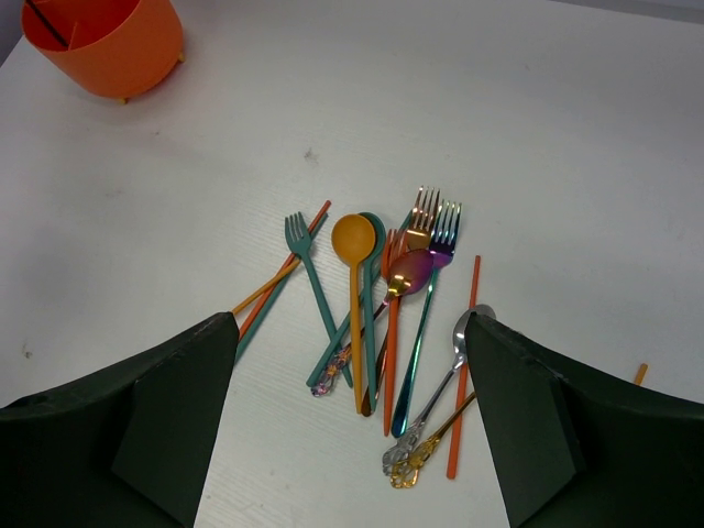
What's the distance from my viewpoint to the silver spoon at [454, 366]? 14.3 inches
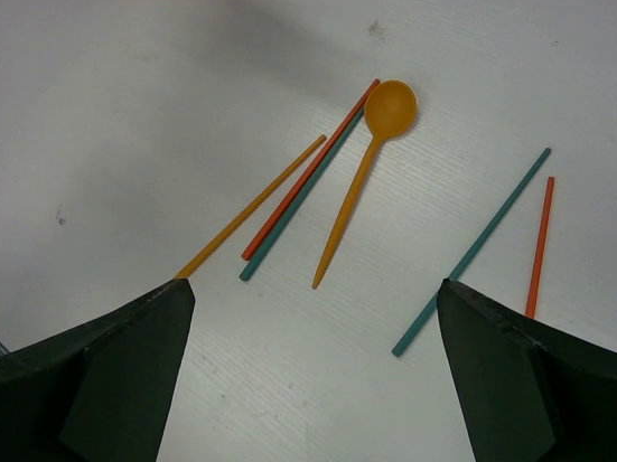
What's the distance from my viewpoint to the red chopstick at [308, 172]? 14.5 inches
